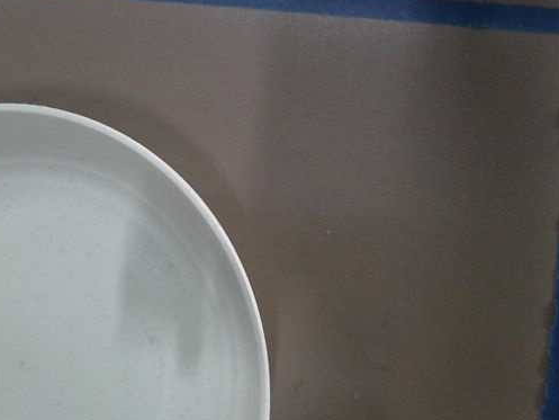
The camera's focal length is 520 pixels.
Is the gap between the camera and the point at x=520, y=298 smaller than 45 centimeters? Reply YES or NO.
YES
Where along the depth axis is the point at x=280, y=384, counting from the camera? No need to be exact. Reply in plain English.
Estimated at 20 centimeters.
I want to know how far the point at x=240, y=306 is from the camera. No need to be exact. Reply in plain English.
Approximately 19 centimeters.
